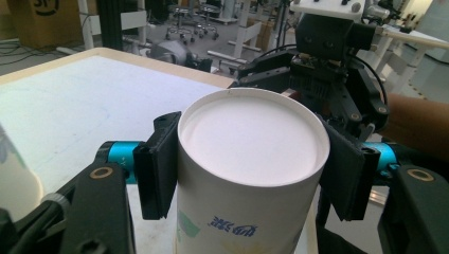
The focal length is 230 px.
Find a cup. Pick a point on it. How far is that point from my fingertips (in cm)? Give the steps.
Where the fingertips would meet: pixel (244, 141), depth ≈ 11.4 cm
Cup: pixel (254, 139), depth ≈ 8.7 cm
Forward = object depth - fingertip depth = 8.7 - 11.4 = -2.7 cm
Right of the fingertips ≈ 0.2 cm
Down from the fingertips ≈ -0.3 cm
Straight-line distance = sqrt(forward^2 + right^2 + down^2) = sqrt((-2.7)^2 + 0.2^2 + (-0.3)^2) = 2.7 cm
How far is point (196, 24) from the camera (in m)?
3.804
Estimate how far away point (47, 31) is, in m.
2.012
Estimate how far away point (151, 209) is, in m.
0.079
